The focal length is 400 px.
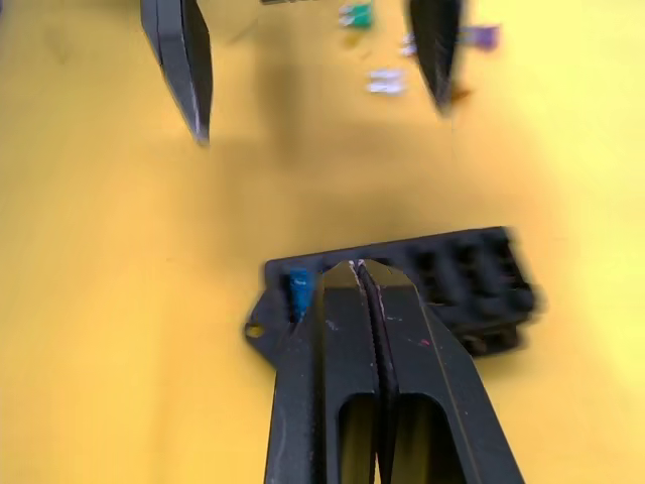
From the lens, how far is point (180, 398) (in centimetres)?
13.4

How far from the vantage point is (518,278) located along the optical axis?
0.476 feet

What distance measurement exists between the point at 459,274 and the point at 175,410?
0.363 ft

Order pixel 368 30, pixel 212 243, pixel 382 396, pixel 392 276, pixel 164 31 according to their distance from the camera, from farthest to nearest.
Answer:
pixel 368 30
pixel 212 243
pixel 164 31
pixel 392 276
pixel 382 396

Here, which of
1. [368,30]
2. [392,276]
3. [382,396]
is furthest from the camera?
[368,30]

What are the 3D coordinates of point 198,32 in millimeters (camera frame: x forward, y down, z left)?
(132, -70, 42)

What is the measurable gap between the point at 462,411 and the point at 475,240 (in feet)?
0.339

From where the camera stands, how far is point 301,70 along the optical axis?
205 mm

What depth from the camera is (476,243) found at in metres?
0.150

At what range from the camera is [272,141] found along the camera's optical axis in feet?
0.597

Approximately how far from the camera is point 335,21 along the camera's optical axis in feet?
0.732

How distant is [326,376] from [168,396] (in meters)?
0.097

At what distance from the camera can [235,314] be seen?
147mm

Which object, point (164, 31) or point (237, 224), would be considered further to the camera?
point (237, 224)

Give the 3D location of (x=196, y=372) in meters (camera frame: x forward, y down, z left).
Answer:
(0.138, 0.047, 0.045)

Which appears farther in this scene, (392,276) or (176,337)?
(176,337)

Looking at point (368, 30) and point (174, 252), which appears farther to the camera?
point (368, 30)

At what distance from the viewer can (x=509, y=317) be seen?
0.454 feet

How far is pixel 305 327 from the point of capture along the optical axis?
2.80 inches

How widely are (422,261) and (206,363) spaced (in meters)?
0.088

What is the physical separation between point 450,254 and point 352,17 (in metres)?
0.158

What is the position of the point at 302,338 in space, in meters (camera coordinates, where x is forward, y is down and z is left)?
(0.069, 0.017, 0.004)
